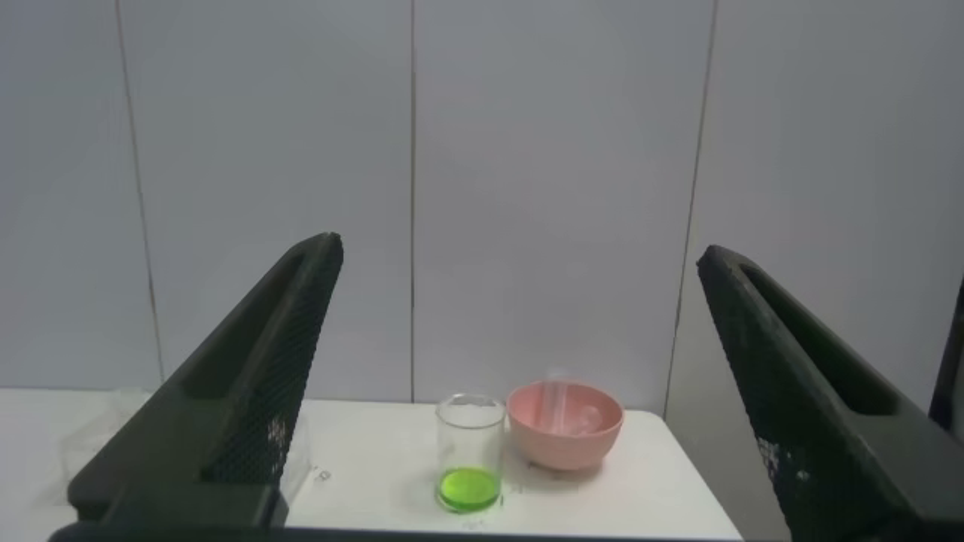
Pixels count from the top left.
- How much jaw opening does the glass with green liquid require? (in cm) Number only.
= 6.9
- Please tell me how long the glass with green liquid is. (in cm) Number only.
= 13.1
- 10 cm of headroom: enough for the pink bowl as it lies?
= Yes.
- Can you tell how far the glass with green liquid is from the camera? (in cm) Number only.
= 59.8
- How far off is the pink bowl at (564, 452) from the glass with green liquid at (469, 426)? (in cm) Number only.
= 11.7
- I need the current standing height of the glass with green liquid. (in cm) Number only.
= 10.3
